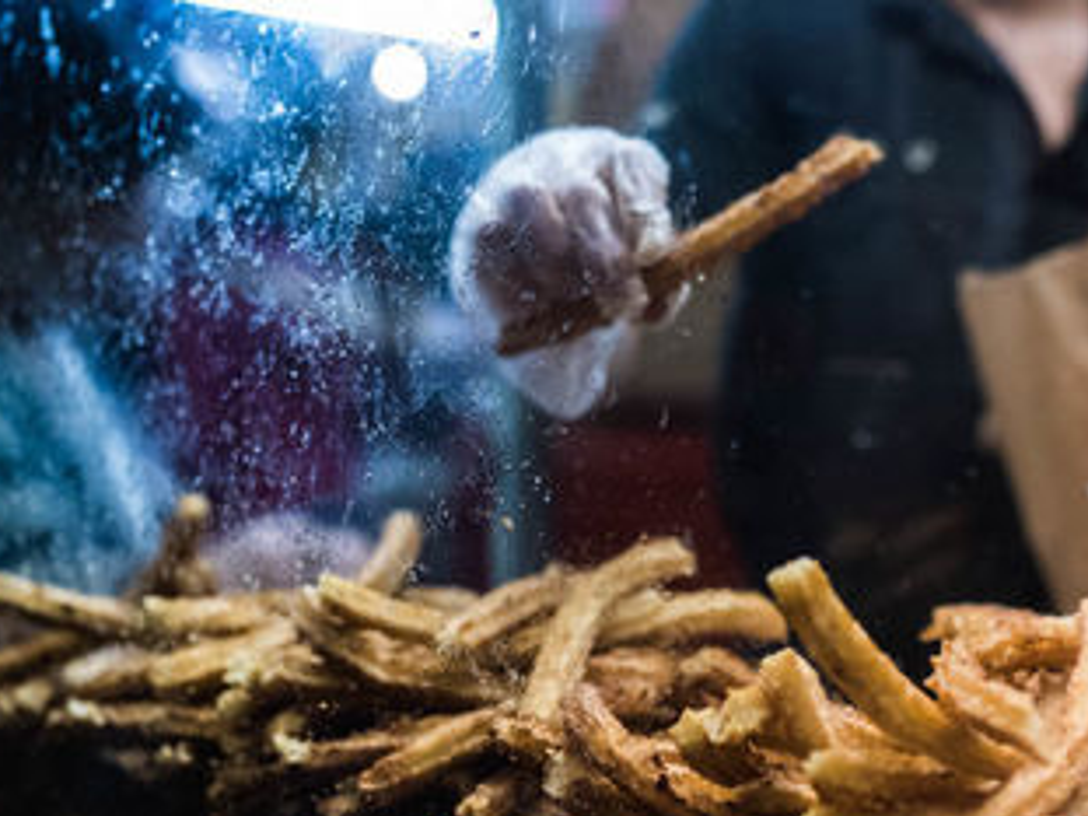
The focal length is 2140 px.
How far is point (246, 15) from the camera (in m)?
1.006
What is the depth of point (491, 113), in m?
0.968
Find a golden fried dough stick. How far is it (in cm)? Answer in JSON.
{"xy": [711, 239], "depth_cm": 101.4}
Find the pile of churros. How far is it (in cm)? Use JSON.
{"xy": [634, 810], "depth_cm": 85.7}
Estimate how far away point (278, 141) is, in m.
0.997
